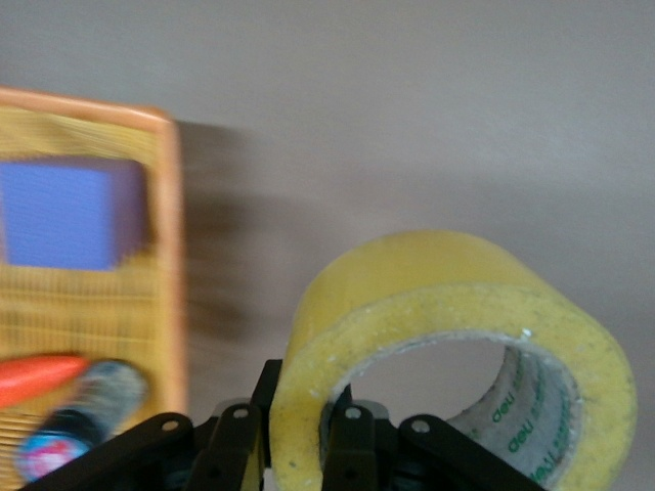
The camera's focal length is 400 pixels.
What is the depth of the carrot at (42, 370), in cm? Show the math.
Real span ≈ 2.9 cm
Endpoints: (40, 355), (46, 392)
Span in the image = √((46 - 40)² + (392 - 355)²) = 37 px
Depth = focal length · real span / span in the image = 400 · 2.9 / 37 = 31.4 cm
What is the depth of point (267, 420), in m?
0.126
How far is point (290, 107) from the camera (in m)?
0.281
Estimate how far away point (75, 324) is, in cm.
30.6
